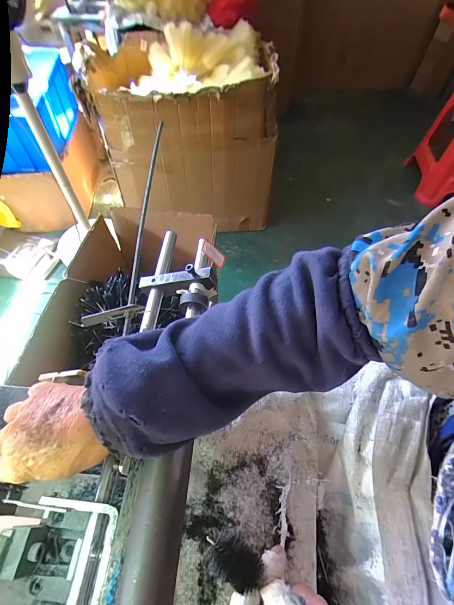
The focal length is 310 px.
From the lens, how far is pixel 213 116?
1.031 meters

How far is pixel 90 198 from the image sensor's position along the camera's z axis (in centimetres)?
162.9

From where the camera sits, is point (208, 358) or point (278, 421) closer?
point (208, 358)

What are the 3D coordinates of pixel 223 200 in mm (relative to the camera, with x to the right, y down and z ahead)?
(-16, -459, 1388)

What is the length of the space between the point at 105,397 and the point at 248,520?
21.6cm

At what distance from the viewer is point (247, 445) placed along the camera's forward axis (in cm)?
35.8

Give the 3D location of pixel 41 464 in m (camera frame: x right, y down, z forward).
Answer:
(-0.134, 0.117, 0.223)

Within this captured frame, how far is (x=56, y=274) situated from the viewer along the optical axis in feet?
4.373

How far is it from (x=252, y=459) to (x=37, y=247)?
4.727 feet

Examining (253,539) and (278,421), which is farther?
(278,421)

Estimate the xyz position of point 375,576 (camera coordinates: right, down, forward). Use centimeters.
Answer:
(14.4, 26.6, 29.9)

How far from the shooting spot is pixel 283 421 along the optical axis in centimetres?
36.5

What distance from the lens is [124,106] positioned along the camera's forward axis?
3.225ft

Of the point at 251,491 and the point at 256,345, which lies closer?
the point at 256,345

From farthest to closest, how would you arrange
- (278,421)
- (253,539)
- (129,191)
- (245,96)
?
(129,191)
(245,96)
(278,421)
(253,539)

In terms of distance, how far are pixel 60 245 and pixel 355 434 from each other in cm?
140.9

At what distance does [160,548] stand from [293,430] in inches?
7.76

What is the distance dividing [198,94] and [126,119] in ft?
0.829

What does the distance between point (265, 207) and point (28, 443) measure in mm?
1360

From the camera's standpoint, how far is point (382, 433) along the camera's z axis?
33.5 cm

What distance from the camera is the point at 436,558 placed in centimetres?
16.4

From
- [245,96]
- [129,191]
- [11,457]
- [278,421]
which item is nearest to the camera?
[11,457]

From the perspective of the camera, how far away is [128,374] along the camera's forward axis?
225 mm
